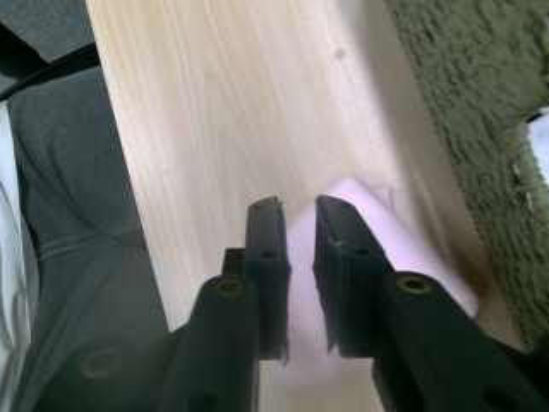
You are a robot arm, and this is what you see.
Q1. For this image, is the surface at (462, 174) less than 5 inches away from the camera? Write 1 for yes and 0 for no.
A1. 0

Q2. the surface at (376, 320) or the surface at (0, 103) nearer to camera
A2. the surface at (376, 320)

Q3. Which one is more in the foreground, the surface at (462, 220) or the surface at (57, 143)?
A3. the surface at (462, 220)

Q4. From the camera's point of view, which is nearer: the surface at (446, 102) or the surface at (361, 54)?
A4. the surface at (446, 102)

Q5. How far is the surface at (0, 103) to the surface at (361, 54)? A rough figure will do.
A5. around 14 inches

